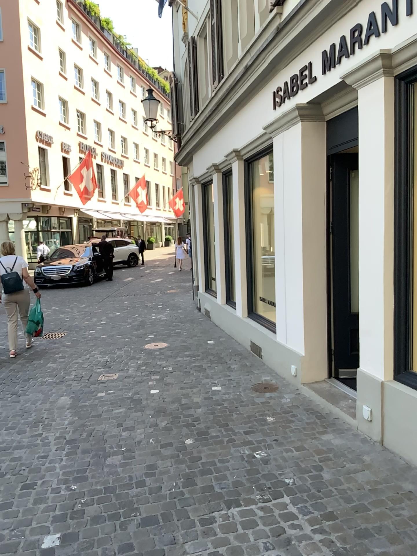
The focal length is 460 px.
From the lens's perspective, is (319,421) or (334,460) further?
(319,421)

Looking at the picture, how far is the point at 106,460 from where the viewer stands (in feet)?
10.8

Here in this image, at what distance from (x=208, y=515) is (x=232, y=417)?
1.35 m

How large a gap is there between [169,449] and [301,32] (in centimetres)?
357

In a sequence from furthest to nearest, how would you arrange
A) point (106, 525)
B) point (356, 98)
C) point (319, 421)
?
point (319, 421) → point (356, 98) → point (106, 525)

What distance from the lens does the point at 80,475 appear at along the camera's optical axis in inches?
122

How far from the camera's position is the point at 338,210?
4477mm

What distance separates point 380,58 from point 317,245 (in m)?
1.77

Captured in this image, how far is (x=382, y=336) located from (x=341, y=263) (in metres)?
1.43

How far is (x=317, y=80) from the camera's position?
3.85 metres

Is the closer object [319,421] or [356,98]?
[356,98]

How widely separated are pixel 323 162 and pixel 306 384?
2111mm

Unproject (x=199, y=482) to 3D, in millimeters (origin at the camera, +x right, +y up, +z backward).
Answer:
(-60, -1296, -2916)

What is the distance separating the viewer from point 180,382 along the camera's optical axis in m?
4.87

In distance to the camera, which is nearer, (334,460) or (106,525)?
(106,525)

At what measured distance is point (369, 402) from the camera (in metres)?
3.40

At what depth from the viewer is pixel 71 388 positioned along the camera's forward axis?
492 centimetres

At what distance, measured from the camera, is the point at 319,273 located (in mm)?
4418

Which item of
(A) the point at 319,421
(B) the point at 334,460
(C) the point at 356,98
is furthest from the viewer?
(A) the point at 319,421

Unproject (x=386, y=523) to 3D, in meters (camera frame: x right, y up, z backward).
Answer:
(0.93, -1.29, -2.42)

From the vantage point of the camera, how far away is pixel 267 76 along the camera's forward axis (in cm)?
486

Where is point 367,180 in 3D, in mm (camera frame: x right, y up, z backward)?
(1105, 673, -3244)

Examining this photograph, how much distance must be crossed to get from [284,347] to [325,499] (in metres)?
2.27
